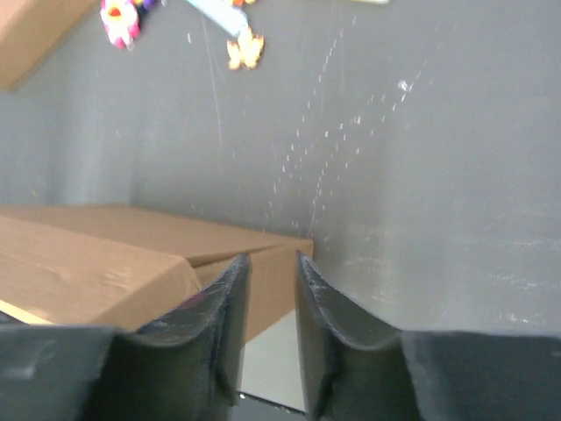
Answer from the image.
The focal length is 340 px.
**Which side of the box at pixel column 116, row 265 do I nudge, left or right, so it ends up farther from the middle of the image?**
Right.

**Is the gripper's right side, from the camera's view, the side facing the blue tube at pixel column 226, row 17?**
No.

